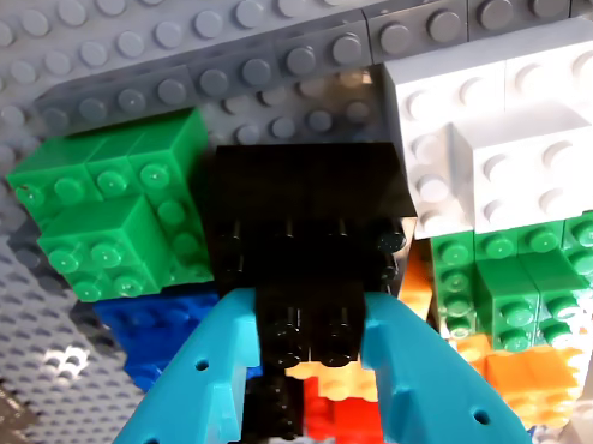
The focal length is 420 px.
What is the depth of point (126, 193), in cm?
7.1
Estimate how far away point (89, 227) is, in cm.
6.6
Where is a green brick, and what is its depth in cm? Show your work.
Pixel: (507, 300)
Edge pixels: (507, 258), (507, 349)
Apparent size = 349 - 258 = 91 px
Physical size ≈ 1.6 cm
Distance = focal length · physical size / apparent size = 420 · 1.6 / 91 = 7.4 cm
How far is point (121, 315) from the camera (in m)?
0.088
